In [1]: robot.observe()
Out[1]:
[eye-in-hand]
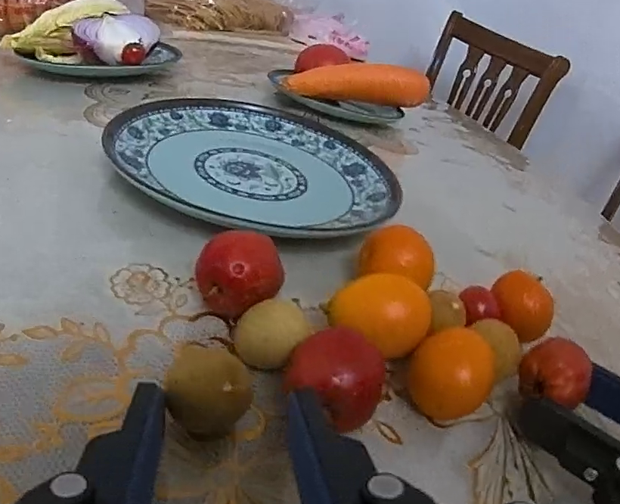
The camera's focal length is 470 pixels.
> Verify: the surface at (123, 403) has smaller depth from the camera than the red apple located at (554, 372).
yes
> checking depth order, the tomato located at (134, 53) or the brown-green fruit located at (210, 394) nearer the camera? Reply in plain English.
The closer one is the brown-green fruit.
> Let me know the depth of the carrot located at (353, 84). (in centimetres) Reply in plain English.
Maybe 42.2 centimeters.
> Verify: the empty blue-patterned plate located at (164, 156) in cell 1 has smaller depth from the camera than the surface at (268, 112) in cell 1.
yes
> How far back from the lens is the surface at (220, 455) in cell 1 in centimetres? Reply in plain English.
12.2 centimeters.
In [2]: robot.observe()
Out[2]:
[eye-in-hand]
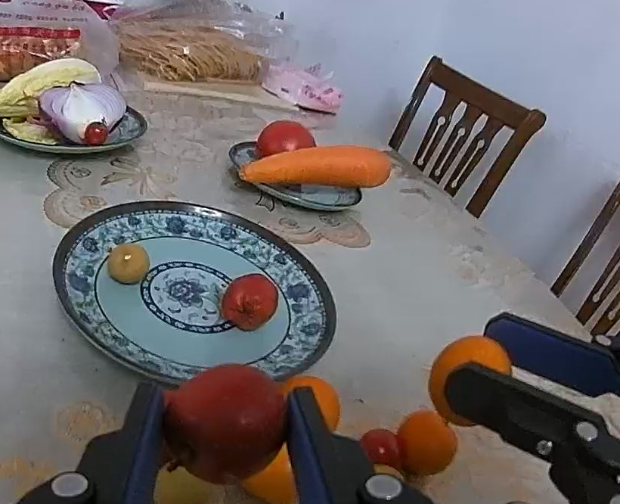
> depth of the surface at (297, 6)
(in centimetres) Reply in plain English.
It's about 128.1 centimeters away.
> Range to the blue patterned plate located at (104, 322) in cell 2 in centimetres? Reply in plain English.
The blue patterned plate located at (104, 322) in cell 2 sits about 22.7 centimeters away.
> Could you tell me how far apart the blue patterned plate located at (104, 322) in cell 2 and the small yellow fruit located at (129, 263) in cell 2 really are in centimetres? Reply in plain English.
Just about 4.0 centimeters.
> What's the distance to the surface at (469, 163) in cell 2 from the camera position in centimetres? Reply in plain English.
The camera is 122.8 centimeters from the surface at (469, 163) in cell 2.
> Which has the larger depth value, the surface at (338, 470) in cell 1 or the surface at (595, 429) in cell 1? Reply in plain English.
The surface at (595, 429) in cell 1 is deeper.
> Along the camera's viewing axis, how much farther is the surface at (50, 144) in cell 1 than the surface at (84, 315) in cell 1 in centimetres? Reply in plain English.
9.9 centimeters, approximately.
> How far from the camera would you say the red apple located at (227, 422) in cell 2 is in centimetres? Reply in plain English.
Its depth is about 10.1 centimeters.
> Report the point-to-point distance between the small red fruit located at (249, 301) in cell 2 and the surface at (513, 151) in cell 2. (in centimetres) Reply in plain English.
About 106.9 centimeters apart.
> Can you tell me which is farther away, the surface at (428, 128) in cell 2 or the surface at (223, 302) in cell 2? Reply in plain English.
The surface at (428, 128) in cell 2, it's more distant.
